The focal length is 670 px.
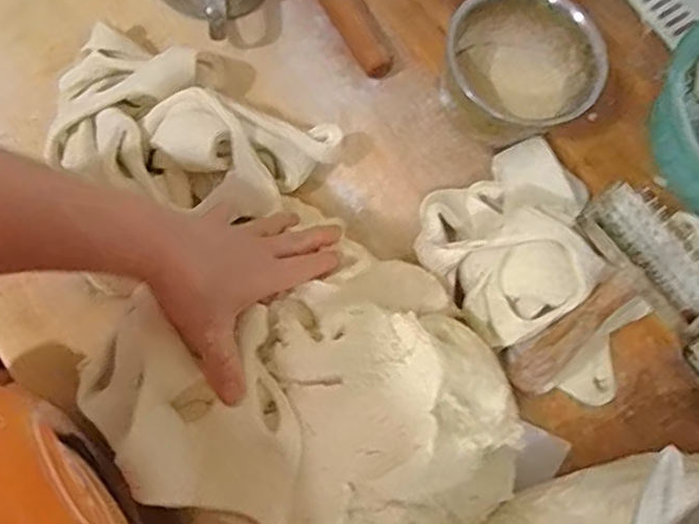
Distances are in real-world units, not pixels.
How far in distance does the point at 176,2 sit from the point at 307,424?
1.362 ft

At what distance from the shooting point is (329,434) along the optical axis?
0.43m

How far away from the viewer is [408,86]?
24.65 inches

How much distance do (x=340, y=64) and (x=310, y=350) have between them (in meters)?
0.30

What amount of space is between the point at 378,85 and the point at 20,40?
34.1 centimetres

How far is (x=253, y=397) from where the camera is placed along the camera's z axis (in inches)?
17.65

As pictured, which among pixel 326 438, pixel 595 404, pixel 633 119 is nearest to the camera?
pixel 326 438

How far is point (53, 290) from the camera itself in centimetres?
53.9

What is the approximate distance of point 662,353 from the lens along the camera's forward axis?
59.6 centimetres

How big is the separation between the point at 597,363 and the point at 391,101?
0.29 meters

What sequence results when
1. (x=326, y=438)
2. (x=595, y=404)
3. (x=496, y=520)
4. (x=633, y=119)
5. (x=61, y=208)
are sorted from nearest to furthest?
(x=61, y=208) < (x=326, y=438) < (x=496, y=520) < (x=595, y=404) < (x=633, y=119)

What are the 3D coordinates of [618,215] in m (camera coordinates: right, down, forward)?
(0.215, -0.038, 0.546)

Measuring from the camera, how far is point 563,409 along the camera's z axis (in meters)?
0.57

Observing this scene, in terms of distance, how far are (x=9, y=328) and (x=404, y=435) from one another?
0.33 meters

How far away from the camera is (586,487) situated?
1.688 feet

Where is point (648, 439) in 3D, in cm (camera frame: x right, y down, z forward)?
(24.9, 14.8, 57.8)

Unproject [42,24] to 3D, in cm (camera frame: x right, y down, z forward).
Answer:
(-29.2, -22.5, 60.8)

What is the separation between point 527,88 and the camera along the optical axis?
0.62 meters

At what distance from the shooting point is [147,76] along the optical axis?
0.54m

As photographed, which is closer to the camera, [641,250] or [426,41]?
[641,250]

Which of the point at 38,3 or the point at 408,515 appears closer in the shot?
the point at 408,515

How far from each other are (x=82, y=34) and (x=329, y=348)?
1.288 ft

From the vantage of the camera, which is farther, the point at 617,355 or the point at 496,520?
the point at 617,355
